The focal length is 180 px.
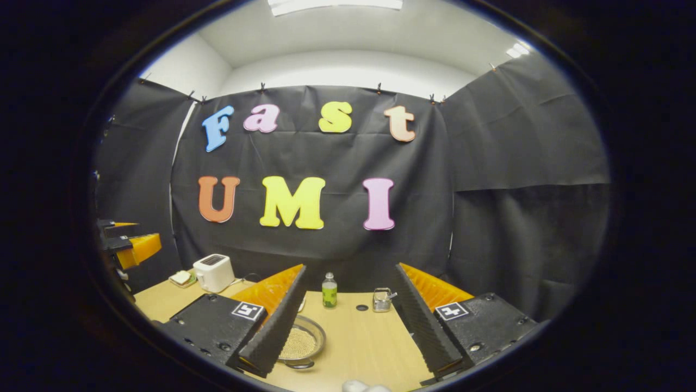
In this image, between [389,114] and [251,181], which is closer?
[251,181]

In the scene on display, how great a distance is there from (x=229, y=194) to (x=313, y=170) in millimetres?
515

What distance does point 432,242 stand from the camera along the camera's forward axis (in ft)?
3.024

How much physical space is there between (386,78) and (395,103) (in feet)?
1.157

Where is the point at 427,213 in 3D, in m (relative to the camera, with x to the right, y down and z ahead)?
(0.450, 0.089, 0.939)

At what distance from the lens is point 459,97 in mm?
800

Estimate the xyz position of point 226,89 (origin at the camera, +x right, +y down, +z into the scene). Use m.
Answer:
(-0.976, -0.990, 0.834)

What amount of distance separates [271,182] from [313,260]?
1.729 feet

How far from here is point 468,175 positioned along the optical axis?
0.823 metres

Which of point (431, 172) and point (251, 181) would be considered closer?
point (251, 181)

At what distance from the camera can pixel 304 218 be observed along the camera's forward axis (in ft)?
2.943

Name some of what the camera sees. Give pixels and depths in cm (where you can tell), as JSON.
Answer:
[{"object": "pot", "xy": [302, 342]}, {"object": "white toaster", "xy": [213, 271], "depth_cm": 53.2}, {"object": "small plate", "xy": [182, 278]}, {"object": "small bottle", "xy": [328, 290], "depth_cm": 59.8}]

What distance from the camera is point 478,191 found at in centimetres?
75.8

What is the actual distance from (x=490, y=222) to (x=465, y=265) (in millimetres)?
310

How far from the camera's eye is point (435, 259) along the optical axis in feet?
3.000

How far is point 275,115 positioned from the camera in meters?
0.902

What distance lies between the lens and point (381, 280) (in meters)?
0.899

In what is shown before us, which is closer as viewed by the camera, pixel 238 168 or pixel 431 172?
pixel 238 168
